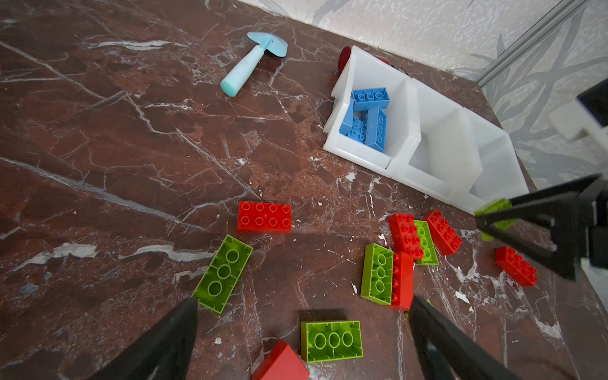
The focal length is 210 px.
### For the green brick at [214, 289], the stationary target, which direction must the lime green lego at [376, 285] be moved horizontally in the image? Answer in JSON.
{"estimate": "left"}

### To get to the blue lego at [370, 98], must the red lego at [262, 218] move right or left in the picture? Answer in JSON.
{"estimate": "right"}

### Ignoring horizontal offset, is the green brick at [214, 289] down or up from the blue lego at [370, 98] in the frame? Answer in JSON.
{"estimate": "down"}

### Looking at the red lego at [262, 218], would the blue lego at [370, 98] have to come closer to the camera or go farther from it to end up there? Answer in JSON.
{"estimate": "closer"}

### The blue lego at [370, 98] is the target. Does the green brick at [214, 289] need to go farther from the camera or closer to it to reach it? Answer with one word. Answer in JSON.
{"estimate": "farther"}

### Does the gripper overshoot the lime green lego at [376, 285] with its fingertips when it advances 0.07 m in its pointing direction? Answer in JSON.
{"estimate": false}

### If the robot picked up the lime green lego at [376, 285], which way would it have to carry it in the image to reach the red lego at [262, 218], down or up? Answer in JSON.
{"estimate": "up"}

